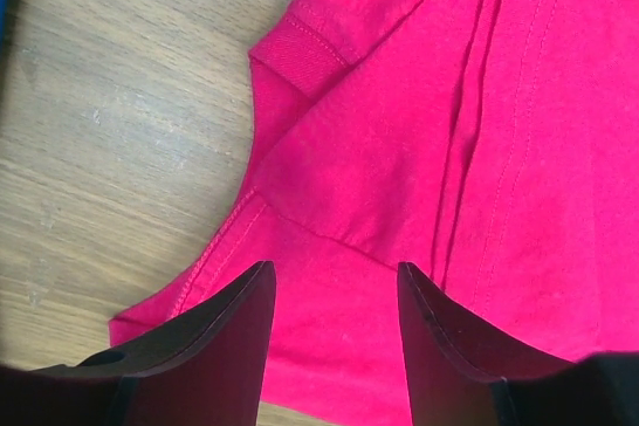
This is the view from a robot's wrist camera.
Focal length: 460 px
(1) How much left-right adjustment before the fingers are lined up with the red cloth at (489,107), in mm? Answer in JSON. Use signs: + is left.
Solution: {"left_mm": -62}
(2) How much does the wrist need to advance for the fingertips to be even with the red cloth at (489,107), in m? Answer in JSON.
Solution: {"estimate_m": 0.07}
